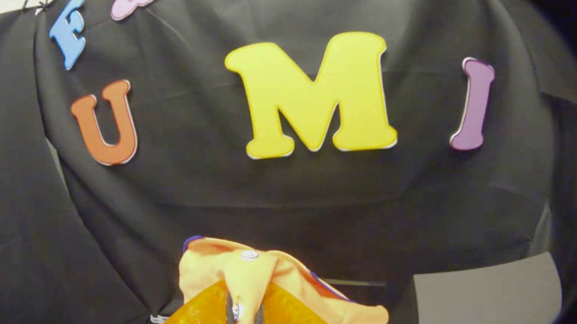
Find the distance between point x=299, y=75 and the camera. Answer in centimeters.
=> That's 50.2cm.
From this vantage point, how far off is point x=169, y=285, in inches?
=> It's roughly 34.4in from the lens.
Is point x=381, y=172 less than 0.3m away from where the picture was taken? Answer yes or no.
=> No.
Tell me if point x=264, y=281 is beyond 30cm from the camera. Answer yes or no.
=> No.
